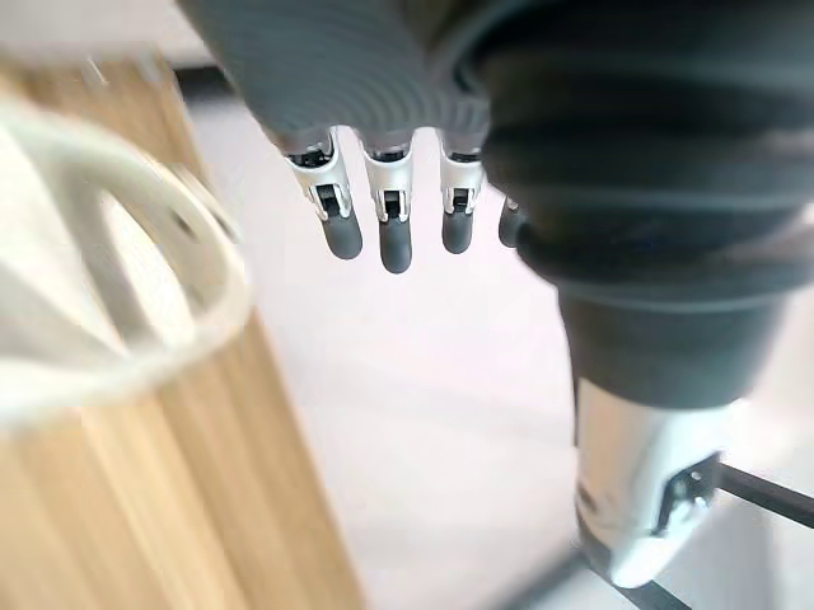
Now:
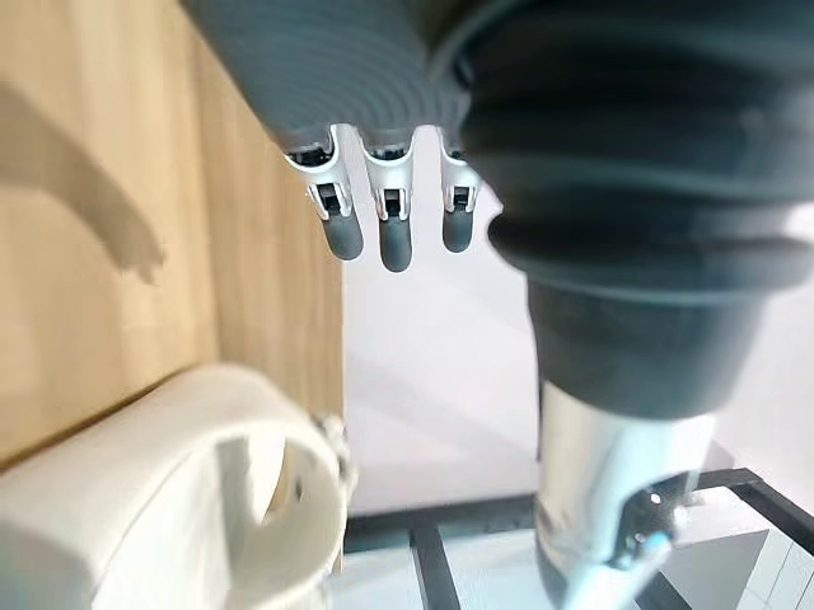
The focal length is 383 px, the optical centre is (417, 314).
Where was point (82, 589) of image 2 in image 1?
out of view
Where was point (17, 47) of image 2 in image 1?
[77, 527]
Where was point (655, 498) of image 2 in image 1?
on the gripper
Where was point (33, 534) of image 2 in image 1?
out of view
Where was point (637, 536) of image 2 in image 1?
on the gripper
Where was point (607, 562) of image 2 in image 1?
on the gripper
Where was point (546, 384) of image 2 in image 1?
on the gripper
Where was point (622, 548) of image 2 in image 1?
on the gripper
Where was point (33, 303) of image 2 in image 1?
out of view
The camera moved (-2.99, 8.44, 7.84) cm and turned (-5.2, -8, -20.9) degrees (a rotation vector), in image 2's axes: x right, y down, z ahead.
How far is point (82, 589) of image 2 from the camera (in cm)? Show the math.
Same point in image 1: out of view, so can't triangulate
Depth by eye ≈ 8.8 cm
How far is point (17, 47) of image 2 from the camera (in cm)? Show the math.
Same point in image 1: (77, 527)
Lens distortion: too large to triangulate
Depth by eye ≈ 9.0 cm
